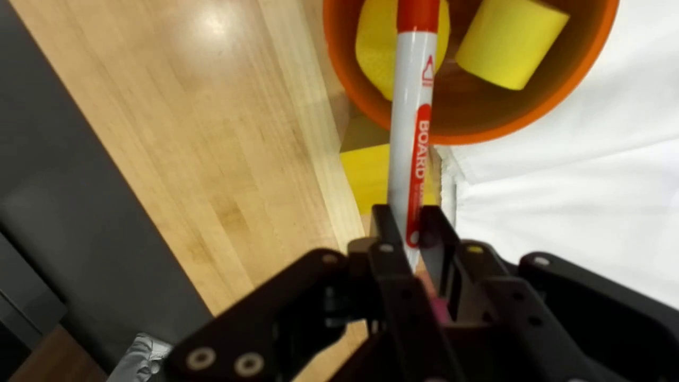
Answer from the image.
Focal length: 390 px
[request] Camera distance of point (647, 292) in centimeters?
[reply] 32.2cm
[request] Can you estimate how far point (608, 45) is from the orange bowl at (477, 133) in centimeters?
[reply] 10.0cm
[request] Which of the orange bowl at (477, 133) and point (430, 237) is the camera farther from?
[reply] The orange bowl at (477, 133)
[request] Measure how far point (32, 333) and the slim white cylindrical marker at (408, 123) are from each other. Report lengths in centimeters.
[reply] 280.7cm
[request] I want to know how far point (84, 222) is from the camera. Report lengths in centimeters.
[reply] 184.7cm
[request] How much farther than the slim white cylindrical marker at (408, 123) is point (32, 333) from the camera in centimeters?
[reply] 203.1cm
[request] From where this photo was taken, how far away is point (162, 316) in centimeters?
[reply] 220.3cm
